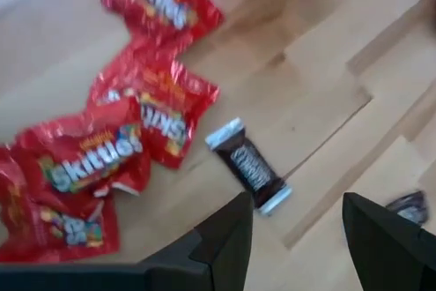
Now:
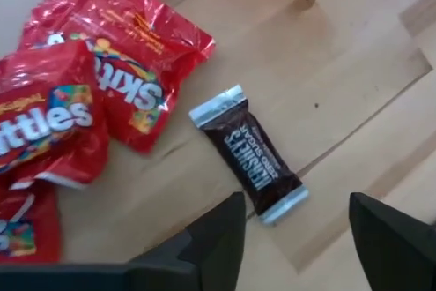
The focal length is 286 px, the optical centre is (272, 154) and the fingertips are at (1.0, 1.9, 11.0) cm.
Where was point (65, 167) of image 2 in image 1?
[129, 180]
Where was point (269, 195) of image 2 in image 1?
[264, 193]
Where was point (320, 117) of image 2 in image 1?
[295, 137]
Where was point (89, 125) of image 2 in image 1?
[141, 151]
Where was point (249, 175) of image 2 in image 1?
[249, 180]
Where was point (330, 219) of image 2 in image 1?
[309, 209]
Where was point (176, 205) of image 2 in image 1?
[198, 203]
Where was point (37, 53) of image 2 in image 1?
[104, 106]
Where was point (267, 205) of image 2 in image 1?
[263, 201]
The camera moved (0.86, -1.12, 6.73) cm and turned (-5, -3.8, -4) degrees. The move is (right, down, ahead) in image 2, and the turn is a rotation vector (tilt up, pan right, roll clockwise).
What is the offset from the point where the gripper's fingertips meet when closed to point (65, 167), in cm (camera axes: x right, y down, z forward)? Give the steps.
In image 1: (129, 180)
Lens distortion: small
With the camera's turn undone = (129, 180) rotated by (5, 3.8, 4) degrees = (152, 146)
Disparity in x = 152 - 65 = 87 px
Pixels from centre = 152 - 272 = -120 px
Depth = (focal length · move right - pixels from centre · move ahead) / disparity = (286 · 0.86 - (-120) · 6.73) / 87 = (245.96 - (-807.6)) / 87 = 1053.56 / 87 = 12.1 cm
Right of the camera ≈ -8.9 cm
Down from the camera ≈ 0.6 cm
Offset = (right, down, depth) - fingertips = (-8.9, 0.6, 12.1) - (1.0, 1.9, 11.0) = (-9.9, -1.3, 1.1) cm
Is that point where the fingertips would close? no
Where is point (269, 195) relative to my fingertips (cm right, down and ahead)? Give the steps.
In image 1: (264, 193)
Lens distortion: small
With the camera's turn undone = (264, 193) rotated by (5, 3.8, 4) degrees = (281, 168)
Disparity in y = 168 - 195 = -27 px
Pixels from centre = 168 - 154 = 14 px
Depth = (focal length · move down - pixels from centre · move ahead) / disparity = (286 · (-1.12) - 14 · 6.73) / (-27) = (-320.32 - 94.22) / (-27) = -414.54 / (-27) = 15.4 cm
Right of the camera = (x - centre x) · depth / focal length = (269 - 272) · 15.4 / 286 = -0.2 cm
Down from the camera = (y - centre y) · depth / focal length = (195 - 154) · 15.4 / 286 = 2.2 cm
Offset = (right, down, depth) - fingertips = (-0.2, 2.2, 15.4) - (1.0, 1.9, 11.0) = (-1.2, 0.3, 4.4) cm
Is that point where the fingertips would close? no
